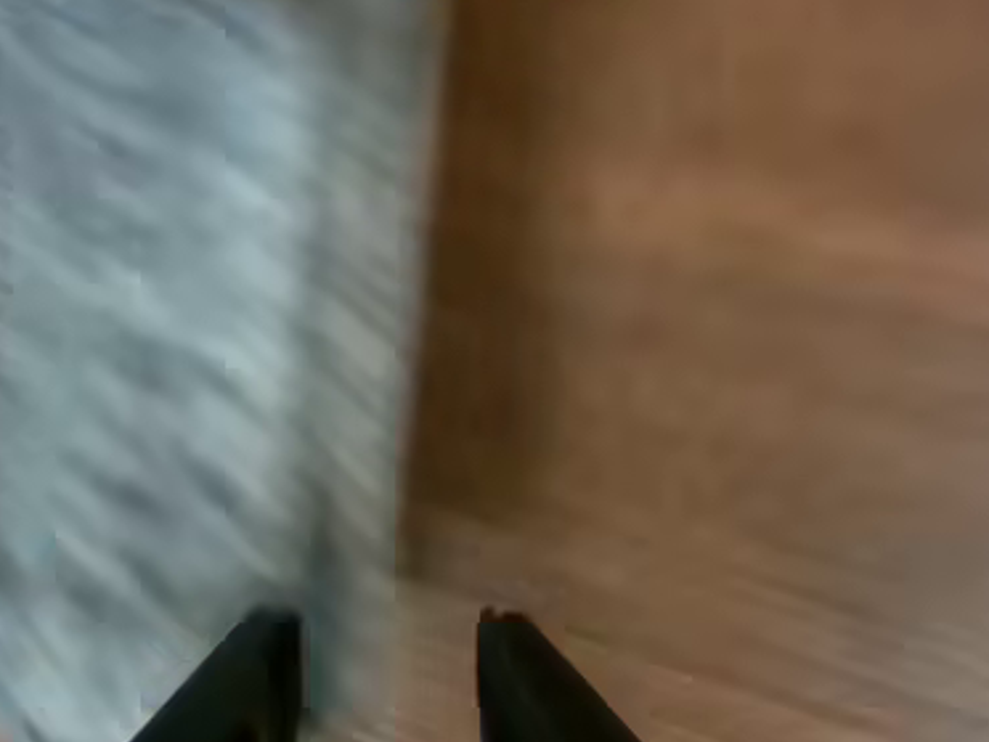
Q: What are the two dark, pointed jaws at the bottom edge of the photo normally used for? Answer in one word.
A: Gripping
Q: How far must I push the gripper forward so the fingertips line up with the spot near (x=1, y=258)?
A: approx. 11.7cm
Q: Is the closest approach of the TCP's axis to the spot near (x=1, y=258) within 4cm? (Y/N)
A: N
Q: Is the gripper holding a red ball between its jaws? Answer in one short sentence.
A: No, there is no red ball between the jaws.
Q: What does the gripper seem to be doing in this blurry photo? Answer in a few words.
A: Moving near a greyish, fabric-like surface
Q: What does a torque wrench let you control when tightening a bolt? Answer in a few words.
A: How tightly it is turned
